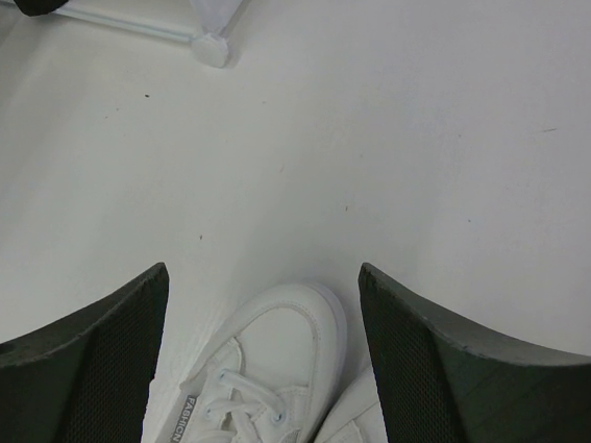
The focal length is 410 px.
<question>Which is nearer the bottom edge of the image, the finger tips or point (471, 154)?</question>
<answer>the finger tips</answer>
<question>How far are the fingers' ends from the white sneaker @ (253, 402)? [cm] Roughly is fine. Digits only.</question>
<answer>11</answer>
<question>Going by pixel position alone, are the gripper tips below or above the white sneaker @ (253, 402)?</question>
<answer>above</answer>
